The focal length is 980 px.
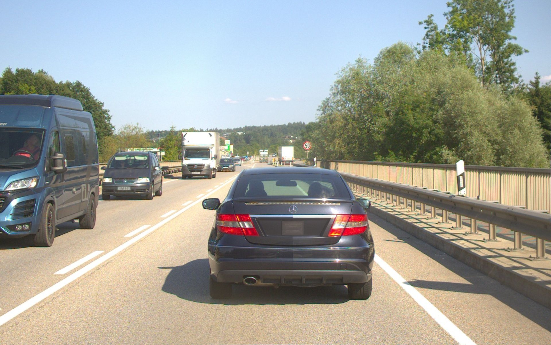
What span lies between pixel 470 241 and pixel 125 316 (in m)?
7.71

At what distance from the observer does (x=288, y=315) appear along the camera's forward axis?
9342 mm

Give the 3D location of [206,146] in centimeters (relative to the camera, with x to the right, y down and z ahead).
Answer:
(-458, -152, 6730)

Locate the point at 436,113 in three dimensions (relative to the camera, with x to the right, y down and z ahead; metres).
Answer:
(9.71, -3.28, 58.48)

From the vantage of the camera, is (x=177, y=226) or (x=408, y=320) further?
(x=177, y=226)

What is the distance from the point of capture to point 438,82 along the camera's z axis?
6130cm

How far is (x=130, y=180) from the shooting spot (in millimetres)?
34119

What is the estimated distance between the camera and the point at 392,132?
58.9 m

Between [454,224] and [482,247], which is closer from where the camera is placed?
[482,247]

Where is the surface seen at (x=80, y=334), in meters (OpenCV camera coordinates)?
(-1.66, 1.41, 8.43)

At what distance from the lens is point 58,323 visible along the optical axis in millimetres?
8898

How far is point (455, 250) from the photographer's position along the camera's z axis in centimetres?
1495

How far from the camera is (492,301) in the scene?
10.3m

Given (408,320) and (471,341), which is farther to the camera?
(408,320)

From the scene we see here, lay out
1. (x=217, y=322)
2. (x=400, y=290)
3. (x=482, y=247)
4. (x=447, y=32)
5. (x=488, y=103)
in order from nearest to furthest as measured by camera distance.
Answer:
(x=217, y=322)
(x=400, y=290)
(x=482, y=247)
(x=488, y=103)
(x=447, y=32)

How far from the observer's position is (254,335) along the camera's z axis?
328 inches

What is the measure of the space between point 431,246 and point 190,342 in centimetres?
897

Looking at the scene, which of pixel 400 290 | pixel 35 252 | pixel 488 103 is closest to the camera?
pixel 400 290

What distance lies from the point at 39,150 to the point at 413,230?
7.41 metres

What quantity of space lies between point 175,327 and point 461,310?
2882 millimetres

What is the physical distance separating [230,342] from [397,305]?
8.28ft

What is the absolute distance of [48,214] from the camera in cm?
1602

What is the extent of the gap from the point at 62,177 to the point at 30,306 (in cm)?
707
